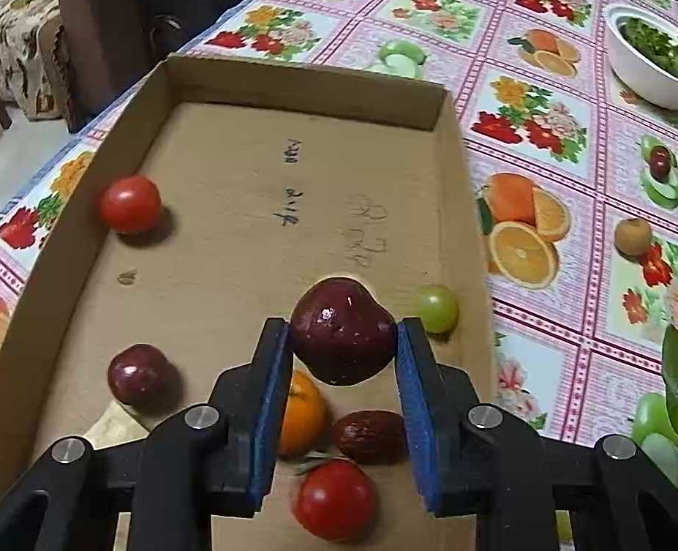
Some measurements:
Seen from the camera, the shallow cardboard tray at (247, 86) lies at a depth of 29.4 centimeters.
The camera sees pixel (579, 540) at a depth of 6.5 centimeters.
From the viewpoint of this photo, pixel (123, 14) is 111.2 centimeters away.
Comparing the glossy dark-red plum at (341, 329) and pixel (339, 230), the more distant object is pixel (339, 230).
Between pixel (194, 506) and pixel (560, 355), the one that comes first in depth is pixel (194, 506).
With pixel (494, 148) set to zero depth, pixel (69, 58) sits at 88.8 centimeters.
